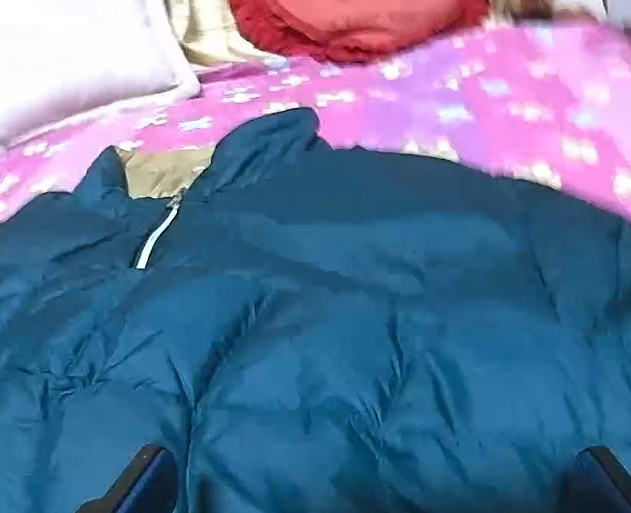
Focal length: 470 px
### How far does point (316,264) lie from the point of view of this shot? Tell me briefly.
Depth: 227 mm.

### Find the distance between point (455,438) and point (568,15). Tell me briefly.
roughly 900 mm

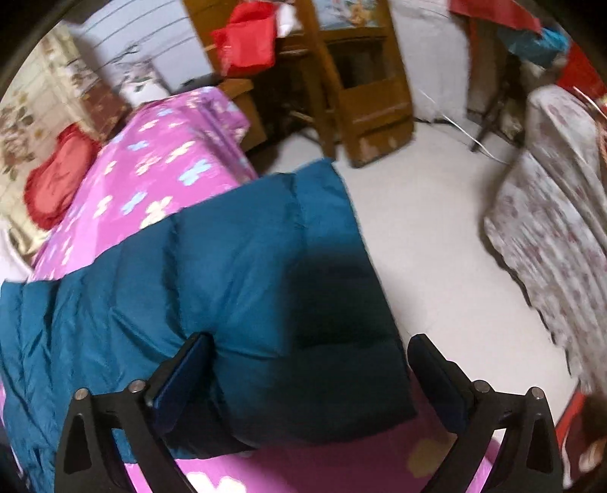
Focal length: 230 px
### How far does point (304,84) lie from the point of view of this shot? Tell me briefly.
Depth: 574 mm.

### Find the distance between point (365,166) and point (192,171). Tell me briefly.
roughly 742 mm

